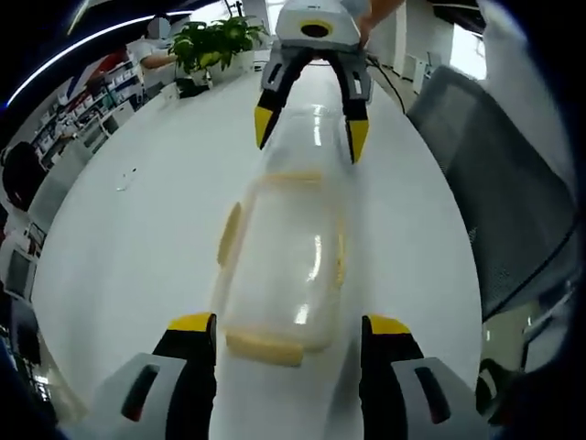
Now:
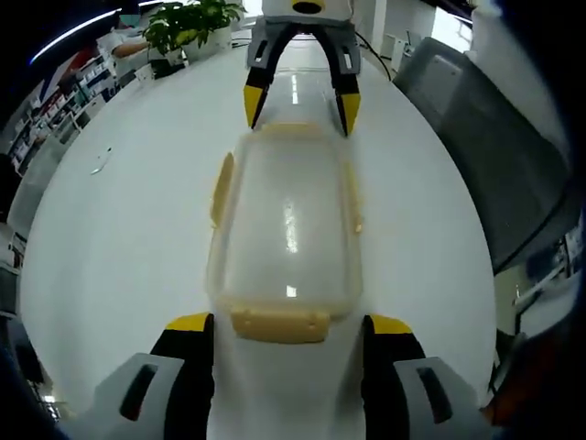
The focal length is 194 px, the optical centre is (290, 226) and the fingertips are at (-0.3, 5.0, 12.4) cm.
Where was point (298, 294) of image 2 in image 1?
[286, 325]
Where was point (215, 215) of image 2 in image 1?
[221, 260]
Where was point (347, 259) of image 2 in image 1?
[329, 300]
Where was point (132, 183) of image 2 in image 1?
[155, 207]
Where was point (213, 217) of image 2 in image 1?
[219, 261]
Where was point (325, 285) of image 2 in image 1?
[309, 320]
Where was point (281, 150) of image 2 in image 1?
[286, 195]
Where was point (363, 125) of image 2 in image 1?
[370, 153]
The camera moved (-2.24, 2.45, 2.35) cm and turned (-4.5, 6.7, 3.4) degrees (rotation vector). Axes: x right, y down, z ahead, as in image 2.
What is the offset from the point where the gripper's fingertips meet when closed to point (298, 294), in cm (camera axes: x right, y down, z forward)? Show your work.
In image 1: (286, 325)
Lens distortion: small
With the camera's turn undone = (286, 325) rotated by (4.5, -6.7, -3.4) degrees = (269, 308)
Disparity in x = 269 − 298 = -29 px
Pixels from centre = 269 − 290 = -21 px
Depth = (focal length × move right − pixels from centre × move ahead) / disparity = (194 × (-2.24) − (-21) × 2.35) / (-29) = (-434.56 − (-49.35)) / (-29) = -385.21 / (-29) = 13.3 cm
Right of the camera = (x − centre x) × depth / focal length = (298 − 290) × 13.3 / 194 = 0.5 cm
Down from the camera = (y − centre y) × depth / focal length = (294 − 226) × 13.3 / 194 = 4.7 cm
From the fingertips = (right, down, depth) − fingertips = (0.5, 4.7, 13.3) − (-0.3, 5.0, 12.4) = (0.8, -0.3, 0.9) cm
Between the fingers? maybe
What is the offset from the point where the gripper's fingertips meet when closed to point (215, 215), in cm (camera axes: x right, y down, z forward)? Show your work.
In image 1: (221, 260)
Lens distortion: too large to triangulate
Estimated depth ≈ 15.0 cm
Right of the camera ≈ -6.1 cm
Down from the camera ≈ -0.9 cm
From the fingertips = (right, down, depth) − fingertips = (-6.1, -0.9, 15.0) − (-0.3, 5.0, 12.4) = (-5.8, -5.9, 2.6) cm
Between the fingers? no
